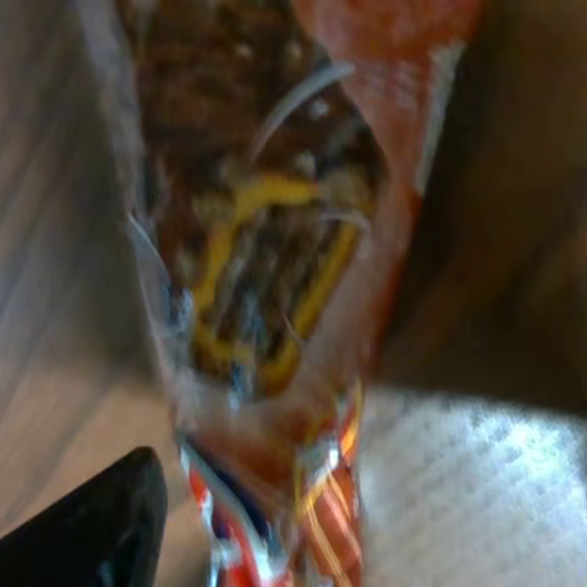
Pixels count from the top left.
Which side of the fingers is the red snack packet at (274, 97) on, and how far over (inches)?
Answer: left 0.5in
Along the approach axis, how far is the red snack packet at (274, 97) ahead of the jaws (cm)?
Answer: 0.6cm
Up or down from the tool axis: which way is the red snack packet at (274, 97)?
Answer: up
